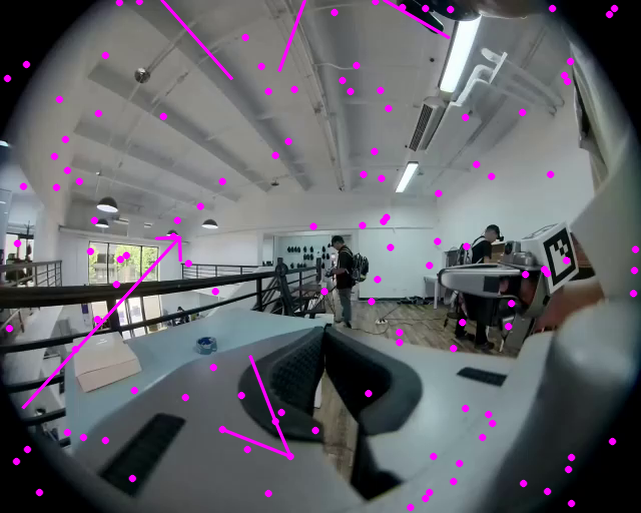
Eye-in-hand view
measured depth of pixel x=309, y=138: 2.61 m
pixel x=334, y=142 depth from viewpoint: 2.35 m
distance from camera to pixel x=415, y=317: 2.75 m
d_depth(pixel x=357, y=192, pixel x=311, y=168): 0.72 m
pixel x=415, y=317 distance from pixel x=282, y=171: 4.96 m
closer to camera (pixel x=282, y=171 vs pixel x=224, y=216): Pixel x=282, y=171
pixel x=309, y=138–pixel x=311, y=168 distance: 1.08 m
